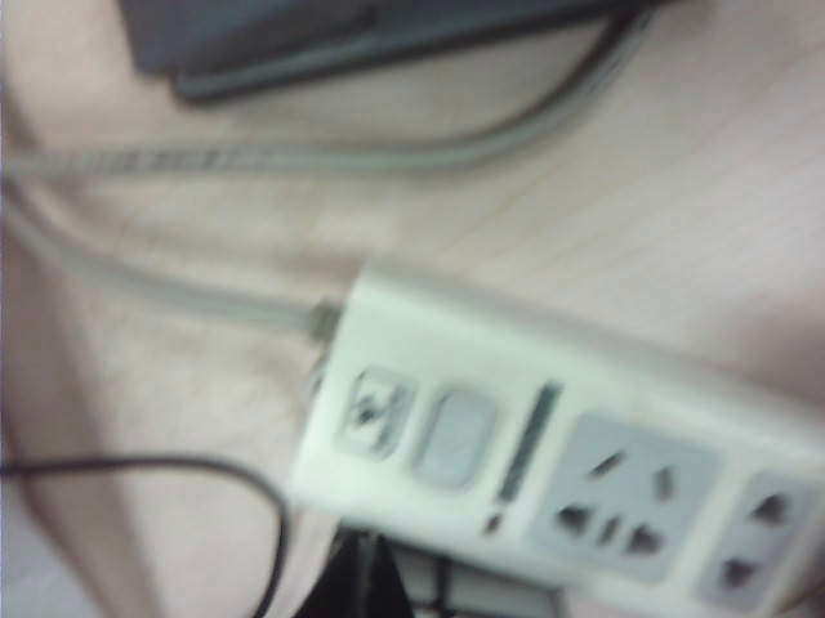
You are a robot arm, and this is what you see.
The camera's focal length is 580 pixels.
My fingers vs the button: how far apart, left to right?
16 millimeters right.

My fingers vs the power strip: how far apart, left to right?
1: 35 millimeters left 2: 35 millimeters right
2

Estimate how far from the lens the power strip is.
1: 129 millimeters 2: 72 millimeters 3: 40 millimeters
1

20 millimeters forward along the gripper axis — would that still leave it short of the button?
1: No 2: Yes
2

